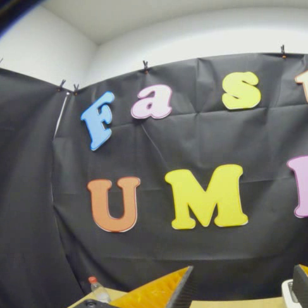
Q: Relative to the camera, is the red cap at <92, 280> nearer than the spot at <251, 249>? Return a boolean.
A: True
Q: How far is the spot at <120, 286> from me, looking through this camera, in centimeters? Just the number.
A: 88.7
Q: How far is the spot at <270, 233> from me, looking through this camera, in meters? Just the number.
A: 0.665
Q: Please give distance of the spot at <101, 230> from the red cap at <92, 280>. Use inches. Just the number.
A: 15.9
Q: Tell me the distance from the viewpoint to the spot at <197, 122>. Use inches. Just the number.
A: 35.9
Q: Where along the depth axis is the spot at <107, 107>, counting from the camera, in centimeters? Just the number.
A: 113.1
